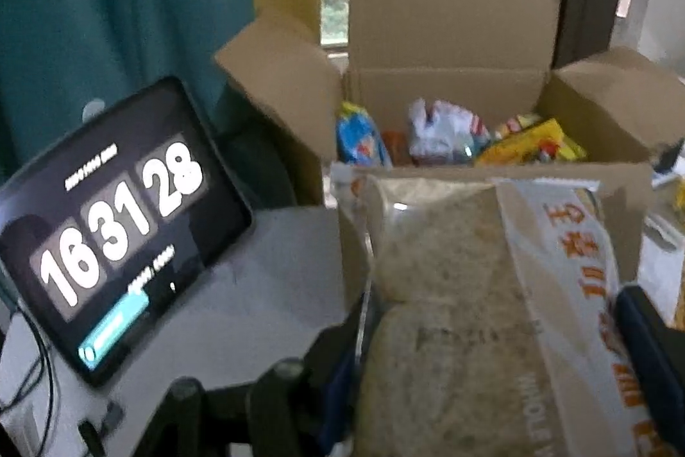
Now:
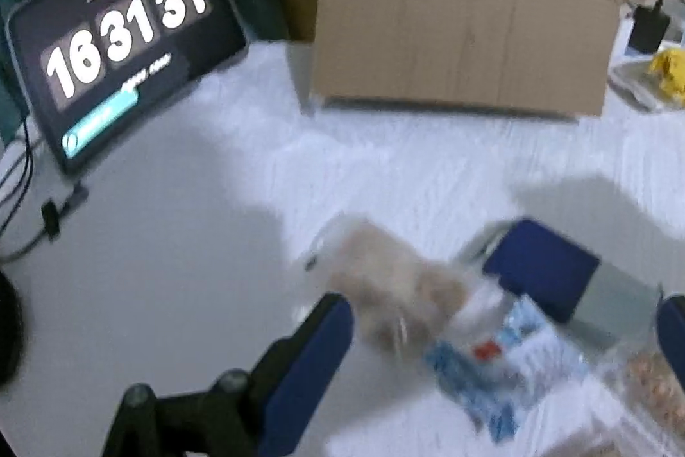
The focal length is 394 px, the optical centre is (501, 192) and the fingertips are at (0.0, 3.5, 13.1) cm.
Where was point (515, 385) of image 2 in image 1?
out of view
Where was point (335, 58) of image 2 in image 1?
[362, 274]
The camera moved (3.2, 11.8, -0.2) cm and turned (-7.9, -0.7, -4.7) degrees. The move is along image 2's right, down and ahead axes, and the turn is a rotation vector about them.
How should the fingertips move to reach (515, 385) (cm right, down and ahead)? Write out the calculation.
Match in image 1: out of view, so can't triangulate
Estimated depth ≈ 15.7 cm
Right of the camera ≈ 0.6 cm
Down from the camera ≈ 8.4 cm
From the fingertips = (right, down, depth) − fingertips = (0.6, 8.4, 15.7) − (0.0, 3.5, 13.1) = (0.6, 4.9, 2.6) cm
Is that point where the fingertips would close? no
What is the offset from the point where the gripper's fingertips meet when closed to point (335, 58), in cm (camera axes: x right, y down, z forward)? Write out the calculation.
Match in image 1: (362, 274)
Lens distortion: too large to triangulate
Estimated depth ≈ 27.0 cm
Right of the camera ≈ -12.7 cm
Down from the camera ≈ -10.2 cm
From the fingertips = (right, down, depth) − fingertips = (-12.7, -10.2, 27.0) − (0.0, 3.5, 13.1) = (-12.7, -13.7, 13.9) cm
Is that point where the fingertips would close? no
